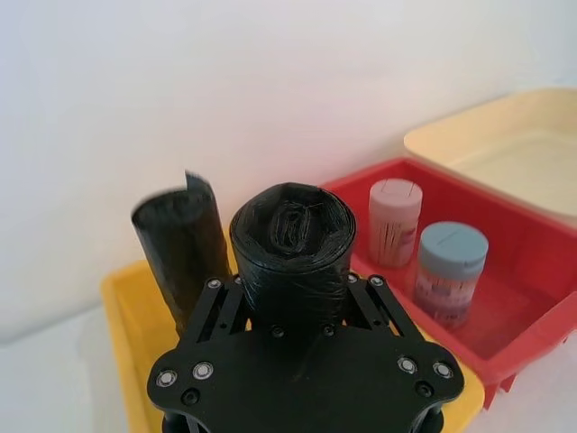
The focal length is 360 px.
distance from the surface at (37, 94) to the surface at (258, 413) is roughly 11.6 inches
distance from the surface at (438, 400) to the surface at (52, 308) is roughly 15.1 inches
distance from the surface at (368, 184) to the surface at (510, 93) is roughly 14.8 inches
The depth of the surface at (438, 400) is 3.8 inches.
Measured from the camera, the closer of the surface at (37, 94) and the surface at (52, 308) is the surface at (37, 94).
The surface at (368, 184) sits 17.1 inches from the camera.
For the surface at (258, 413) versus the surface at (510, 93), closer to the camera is the surface at (258, 413).
